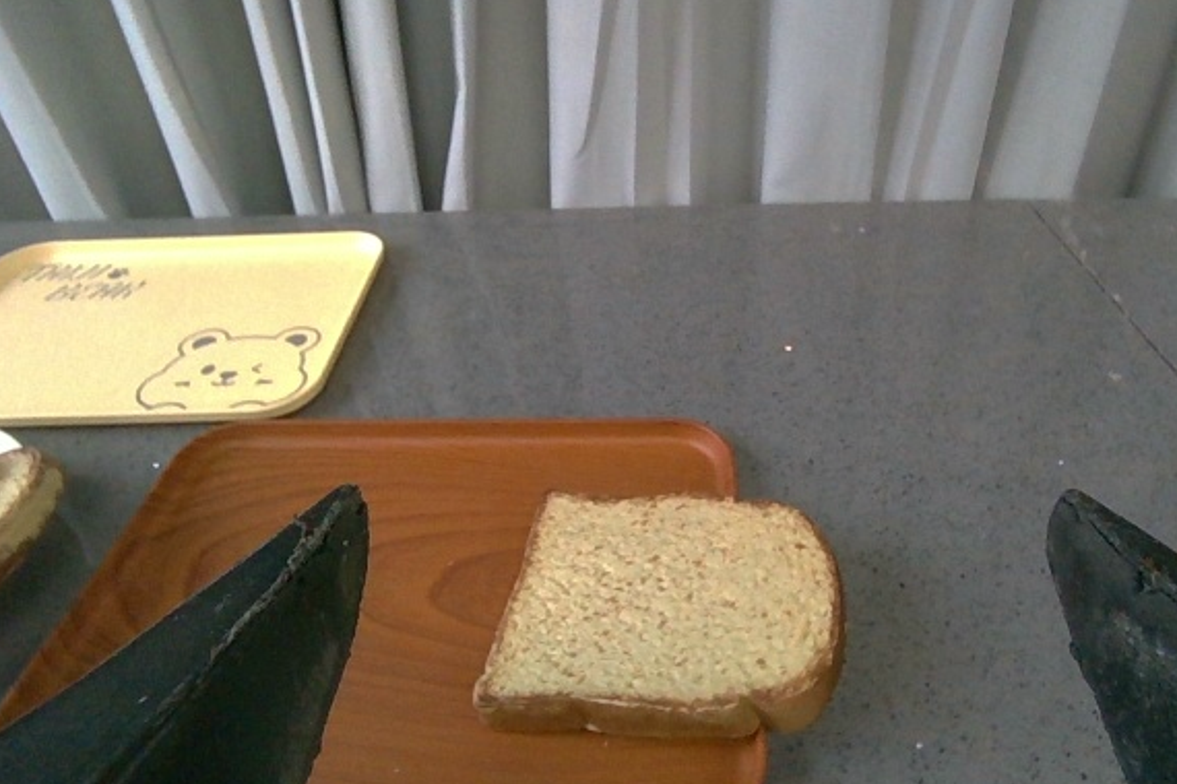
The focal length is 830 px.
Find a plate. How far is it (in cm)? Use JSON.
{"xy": [455, 487], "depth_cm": 43.7}
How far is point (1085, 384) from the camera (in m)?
0.503
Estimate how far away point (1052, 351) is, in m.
0.532
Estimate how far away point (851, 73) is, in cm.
63.4
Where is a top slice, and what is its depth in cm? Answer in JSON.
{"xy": [665, 615], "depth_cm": 34.1}
